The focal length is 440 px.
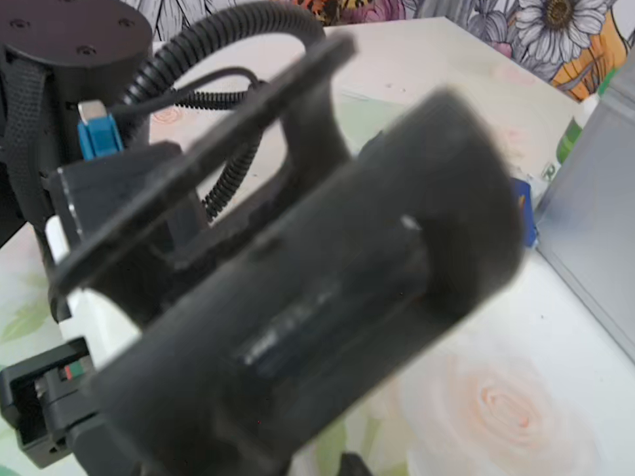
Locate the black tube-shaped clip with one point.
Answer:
(310, 301)

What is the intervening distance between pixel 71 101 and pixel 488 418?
0.263 m

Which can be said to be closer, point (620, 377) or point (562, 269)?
point (620, 377)

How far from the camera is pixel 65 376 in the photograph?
14.0cm

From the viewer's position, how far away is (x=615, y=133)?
301mm

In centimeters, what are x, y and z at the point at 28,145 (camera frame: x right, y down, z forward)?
(-11.2, -3.4, 15.4)

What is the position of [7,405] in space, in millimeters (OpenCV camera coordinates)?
(-102, 52, 132)

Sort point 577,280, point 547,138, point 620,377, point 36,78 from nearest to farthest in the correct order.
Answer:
point 36,78
point 620,377
point 577,280
point 547,138

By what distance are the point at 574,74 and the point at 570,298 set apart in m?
0.367

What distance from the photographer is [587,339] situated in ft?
1.056

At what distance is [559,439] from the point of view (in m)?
0.271

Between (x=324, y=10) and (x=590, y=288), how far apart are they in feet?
1.717

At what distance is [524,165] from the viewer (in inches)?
18.01

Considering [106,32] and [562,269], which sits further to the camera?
[562,269]

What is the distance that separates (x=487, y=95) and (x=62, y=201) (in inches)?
21.66

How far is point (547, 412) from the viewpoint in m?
0.280

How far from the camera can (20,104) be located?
0.146 metres

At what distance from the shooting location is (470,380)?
287 millimetres
